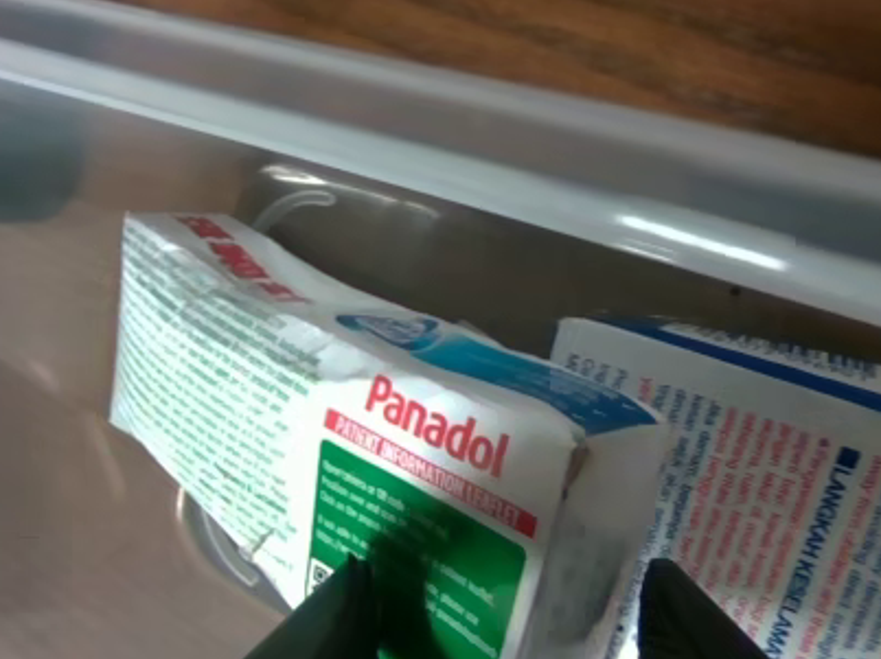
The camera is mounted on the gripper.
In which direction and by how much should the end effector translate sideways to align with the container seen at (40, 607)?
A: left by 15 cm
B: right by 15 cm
A
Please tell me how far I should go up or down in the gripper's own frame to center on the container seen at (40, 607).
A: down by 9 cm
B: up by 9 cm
A
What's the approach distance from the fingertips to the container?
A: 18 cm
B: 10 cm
B
